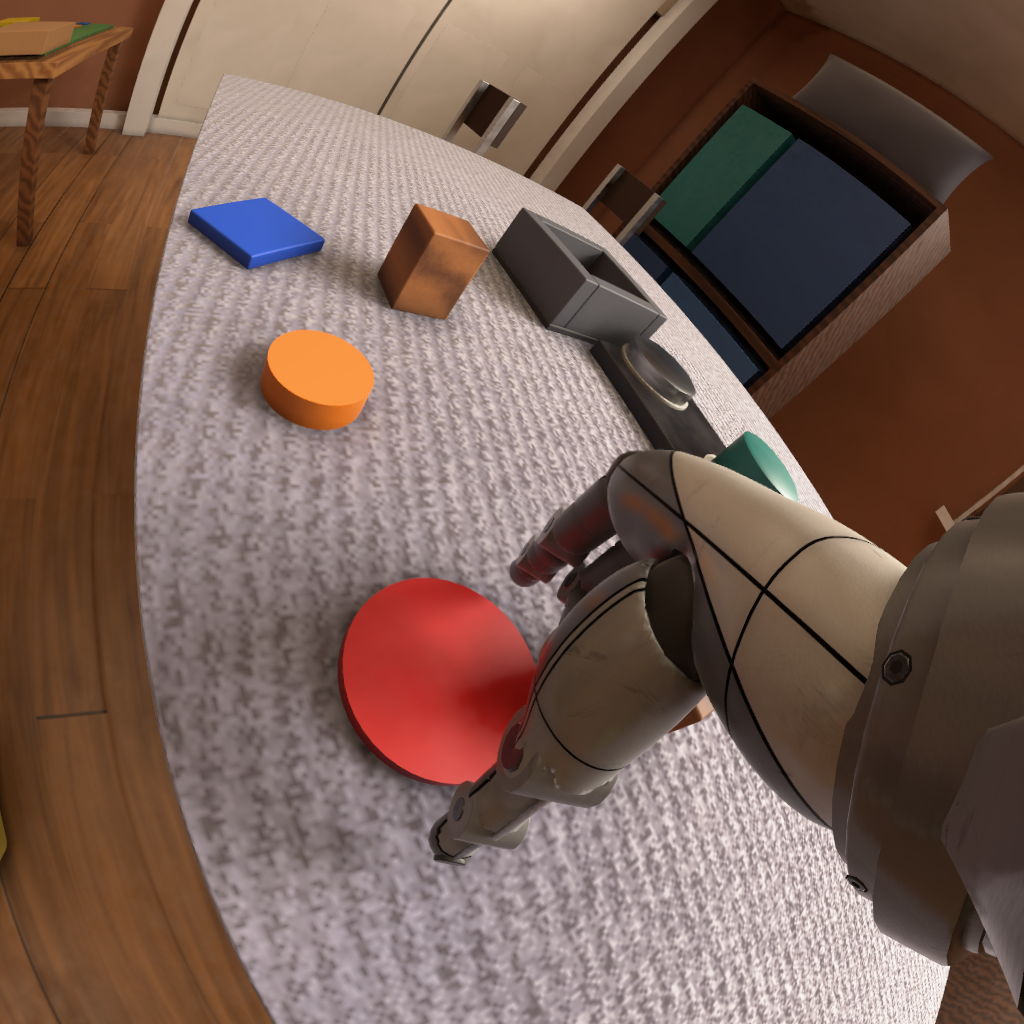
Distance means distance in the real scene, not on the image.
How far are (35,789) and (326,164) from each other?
1.011 metres

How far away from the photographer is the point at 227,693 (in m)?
0.145

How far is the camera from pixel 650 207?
156.7 cm

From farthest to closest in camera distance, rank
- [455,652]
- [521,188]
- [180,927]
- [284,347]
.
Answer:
[521,188], [180,927], [284,347], [455,652]

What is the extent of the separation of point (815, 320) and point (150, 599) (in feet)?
6.219

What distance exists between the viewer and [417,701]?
178 millimetres

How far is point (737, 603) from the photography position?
0.218 ft

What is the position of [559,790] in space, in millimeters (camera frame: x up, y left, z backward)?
(-62, -11, -98)

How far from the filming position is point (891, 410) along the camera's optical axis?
2.177 meters

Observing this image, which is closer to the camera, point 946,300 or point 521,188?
point 521,188

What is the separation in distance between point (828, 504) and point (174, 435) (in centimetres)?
308.4

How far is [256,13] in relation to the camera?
51.54 inches

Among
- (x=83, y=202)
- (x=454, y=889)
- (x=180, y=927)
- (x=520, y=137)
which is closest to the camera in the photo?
(x=454, y=889)

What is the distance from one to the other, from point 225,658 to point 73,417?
113.9 centimetres

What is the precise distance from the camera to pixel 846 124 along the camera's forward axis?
1.208 metres

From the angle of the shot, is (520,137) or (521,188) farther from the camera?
(520,137)

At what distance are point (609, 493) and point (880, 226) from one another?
6.167 ft

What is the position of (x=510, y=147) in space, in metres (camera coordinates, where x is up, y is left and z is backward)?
(2.435, 0.010, -2.682)

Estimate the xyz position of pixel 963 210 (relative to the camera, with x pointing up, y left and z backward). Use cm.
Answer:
(173.5, -259.8, -159.8)

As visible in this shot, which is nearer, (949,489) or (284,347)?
(284,347)

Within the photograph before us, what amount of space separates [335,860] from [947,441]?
3065 millimetres

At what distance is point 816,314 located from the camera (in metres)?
1.400

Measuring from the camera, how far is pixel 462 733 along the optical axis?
0.180 m
